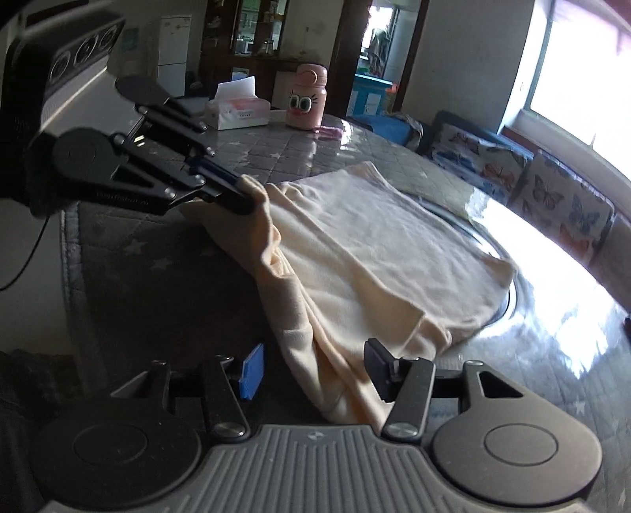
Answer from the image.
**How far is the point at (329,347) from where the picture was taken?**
~15.1 cm

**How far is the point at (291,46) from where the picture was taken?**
~235.0 cm

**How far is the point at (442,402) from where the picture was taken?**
~17.0 cm

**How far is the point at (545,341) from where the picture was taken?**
~24.0 cm

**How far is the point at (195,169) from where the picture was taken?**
~17.5 cm

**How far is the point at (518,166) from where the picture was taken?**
~132.2 cm

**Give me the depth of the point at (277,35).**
~248.6 cm

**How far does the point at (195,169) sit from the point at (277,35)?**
~351.8 cm

